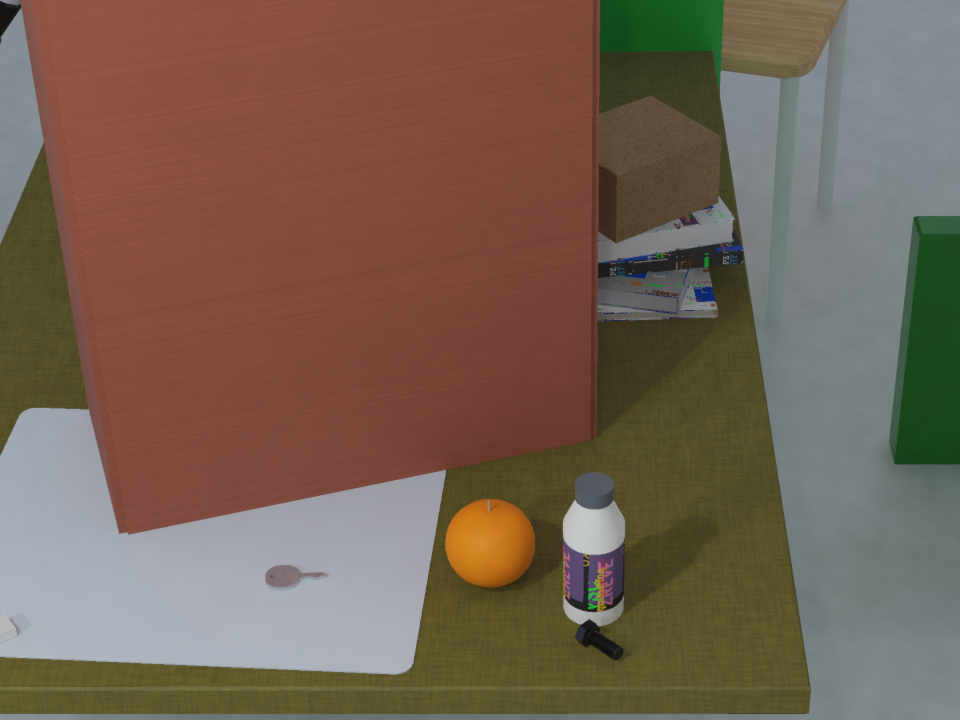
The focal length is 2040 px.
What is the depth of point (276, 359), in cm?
166.5
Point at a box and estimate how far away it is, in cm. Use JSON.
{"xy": [653, 168], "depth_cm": 193.5}
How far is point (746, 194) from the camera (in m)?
3.533
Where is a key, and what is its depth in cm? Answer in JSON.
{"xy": [288, 577], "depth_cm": 166.1}
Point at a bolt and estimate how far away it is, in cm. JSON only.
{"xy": [597, 640], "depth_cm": 157.6}
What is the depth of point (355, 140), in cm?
157.6
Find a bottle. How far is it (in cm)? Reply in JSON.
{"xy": [593, 552], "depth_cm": 156.6}
